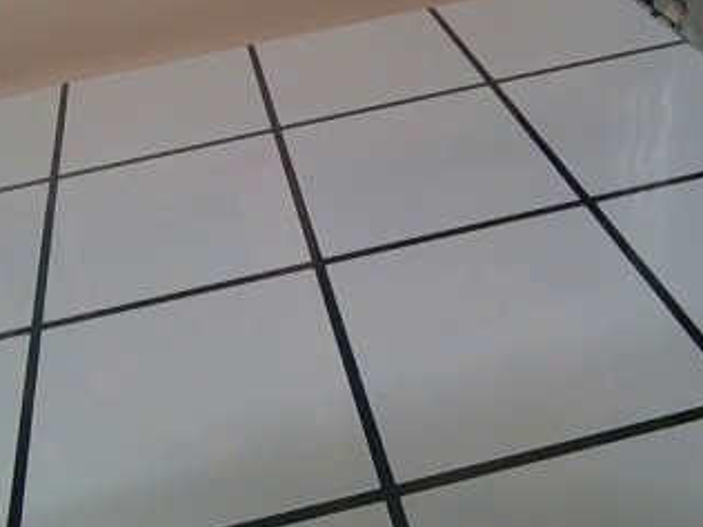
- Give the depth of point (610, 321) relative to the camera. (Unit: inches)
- 10.7 inches
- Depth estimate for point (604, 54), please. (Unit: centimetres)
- 40.7 centimetres
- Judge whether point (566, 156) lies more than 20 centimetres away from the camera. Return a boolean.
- True
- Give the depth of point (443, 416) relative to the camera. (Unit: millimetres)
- 250 millimetres
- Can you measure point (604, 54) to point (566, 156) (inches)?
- 3.6 inches
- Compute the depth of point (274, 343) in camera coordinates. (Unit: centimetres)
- 28.1 centimetres
